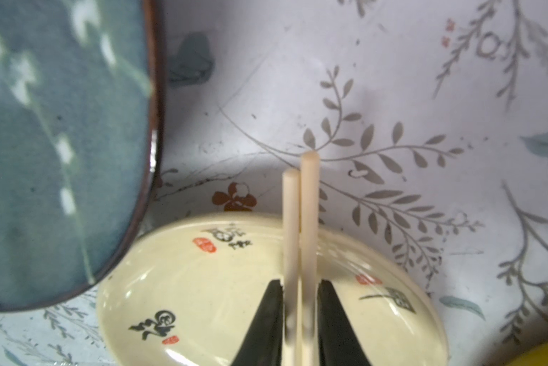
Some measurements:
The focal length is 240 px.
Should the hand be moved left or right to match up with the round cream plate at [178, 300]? left
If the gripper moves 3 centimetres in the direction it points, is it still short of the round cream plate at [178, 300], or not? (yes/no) No.
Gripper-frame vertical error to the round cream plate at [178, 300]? 2.0 centimetres down.
